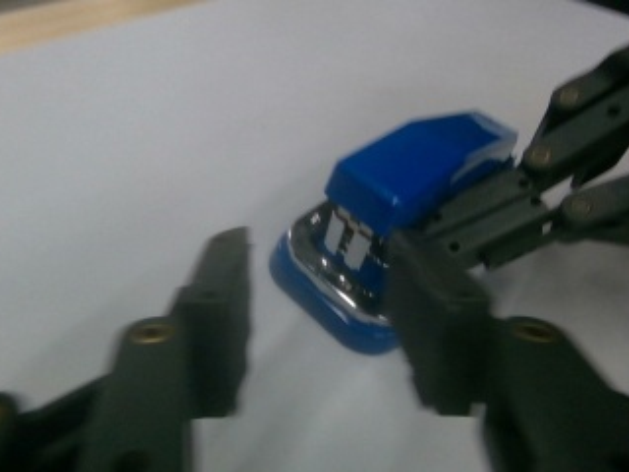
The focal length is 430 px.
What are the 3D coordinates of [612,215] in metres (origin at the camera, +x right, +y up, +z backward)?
(0.084, 0.006, -0.128)

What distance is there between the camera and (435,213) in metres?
0.14

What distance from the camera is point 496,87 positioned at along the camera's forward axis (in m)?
0.30

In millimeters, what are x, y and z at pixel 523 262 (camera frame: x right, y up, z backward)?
(90, -12, -194)

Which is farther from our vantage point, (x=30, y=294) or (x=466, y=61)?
(x=466, y=61)

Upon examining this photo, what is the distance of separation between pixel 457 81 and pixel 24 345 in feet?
0.95

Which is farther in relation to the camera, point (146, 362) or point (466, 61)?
point (466, 61)

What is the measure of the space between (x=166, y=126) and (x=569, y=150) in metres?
0.17

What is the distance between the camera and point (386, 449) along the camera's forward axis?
13.1 centimetres

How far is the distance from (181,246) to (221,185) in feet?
0.13

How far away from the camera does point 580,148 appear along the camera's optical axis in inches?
5.36

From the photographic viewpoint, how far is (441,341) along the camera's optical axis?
0.244ft

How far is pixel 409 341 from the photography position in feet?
0.29

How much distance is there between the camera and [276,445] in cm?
12.5

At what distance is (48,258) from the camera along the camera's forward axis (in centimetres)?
15.1

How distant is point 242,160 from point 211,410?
0.15 metres

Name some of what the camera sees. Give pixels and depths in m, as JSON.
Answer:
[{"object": "stapler", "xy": [400, 211], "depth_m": 0.120}]

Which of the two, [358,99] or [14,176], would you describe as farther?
[358,99]
